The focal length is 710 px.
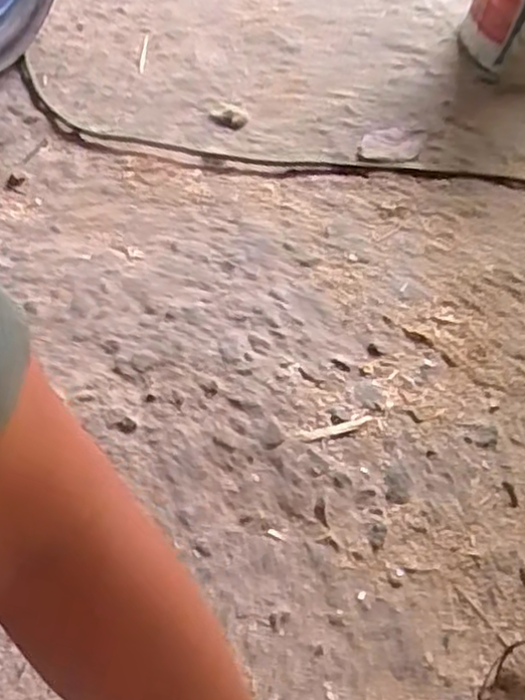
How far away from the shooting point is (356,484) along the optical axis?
615mm

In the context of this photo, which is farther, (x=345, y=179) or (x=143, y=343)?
(x=345, y=179)

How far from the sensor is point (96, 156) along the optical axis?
2.801ft

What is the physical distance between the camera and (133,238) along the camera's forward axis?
770 millimetres

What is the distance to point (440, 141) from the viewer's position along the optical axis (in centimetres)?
88.8

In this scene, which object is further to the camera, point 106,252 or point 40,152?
point 40,152

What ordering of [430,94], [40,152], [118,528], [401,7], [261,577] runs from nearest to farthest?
[118,528]
[261,577]
[40,152]
[430,94]
[401,7]

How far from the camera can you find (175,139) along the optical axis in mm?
879

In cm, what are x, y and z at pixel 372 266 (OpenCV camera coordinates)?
(11.1, -8.2, 76.3)

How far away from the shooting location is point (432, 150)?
87.1 cm

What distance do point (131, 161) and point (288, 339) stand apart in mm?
306

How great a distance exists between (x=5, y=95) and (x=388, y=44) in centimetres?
48.8

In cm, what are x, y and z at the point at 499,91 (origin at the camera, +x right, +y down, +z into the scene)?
(28.8, -31.1, 95.4)

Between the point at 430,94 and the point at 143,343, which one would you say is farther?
the point at 430,94

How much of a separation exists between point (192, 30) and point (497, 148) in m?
0.452

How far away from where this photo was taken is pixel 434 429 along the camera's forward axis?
653mm

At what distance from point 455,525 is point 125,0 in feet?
2.759

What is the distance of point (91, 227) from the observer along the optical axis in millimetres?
781

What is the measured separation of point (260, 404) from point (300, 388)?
4.2 cm

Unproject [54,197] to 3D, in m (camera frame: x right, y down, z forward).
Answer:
(-0.230, -0.163, 0.803)

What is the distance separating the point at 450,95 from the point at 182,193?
14.39 inches

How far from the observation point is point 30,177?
81.7 centimetres

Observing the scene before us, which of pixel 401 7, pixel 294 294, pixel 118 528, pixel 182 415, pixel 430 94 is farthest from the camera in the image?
pixel 401 7
